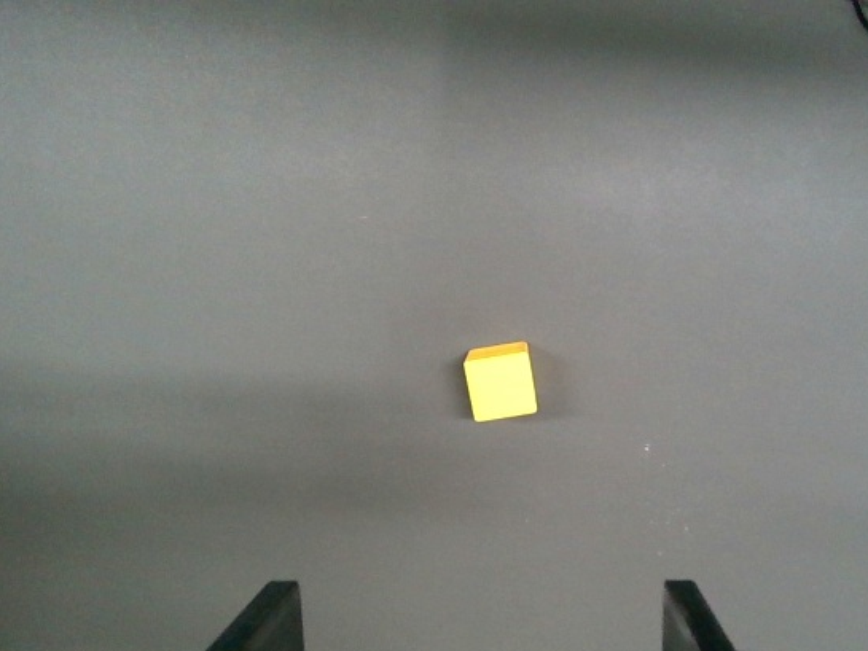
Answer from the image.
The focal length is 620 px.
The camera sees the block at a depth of 0.48m.
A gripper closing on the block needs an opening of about 0.05m.
